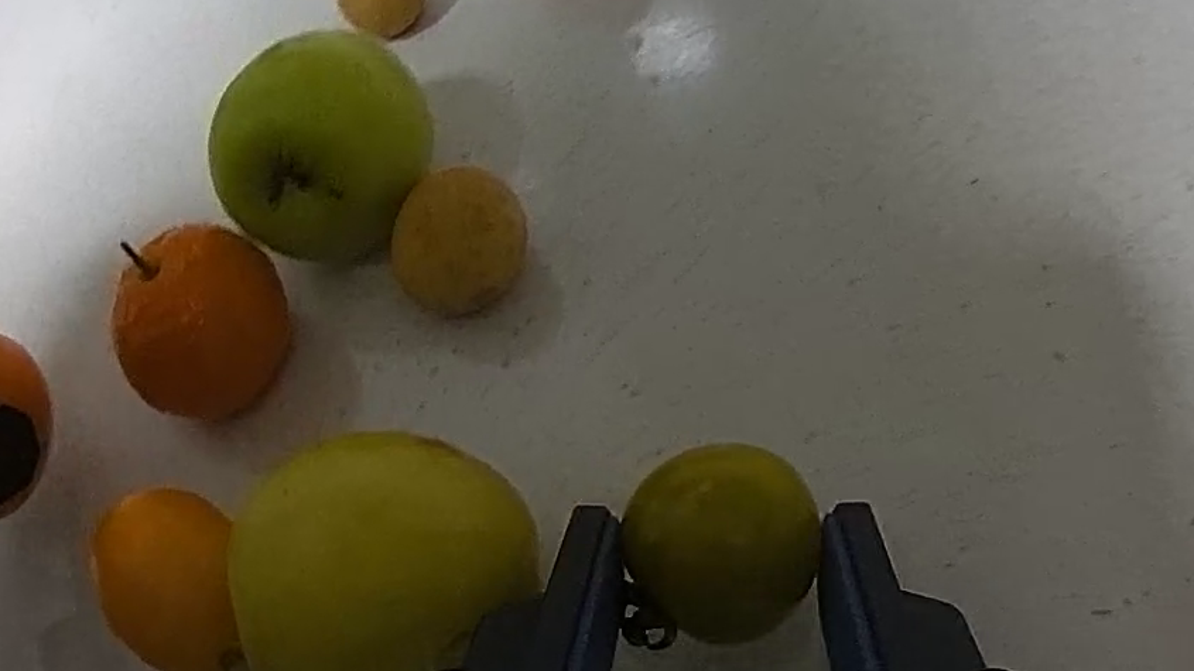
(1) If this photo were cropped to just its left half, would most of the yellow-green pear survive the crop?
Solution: Yes.
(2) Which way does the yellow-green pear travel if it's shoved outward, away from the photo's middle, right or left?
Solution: Left.
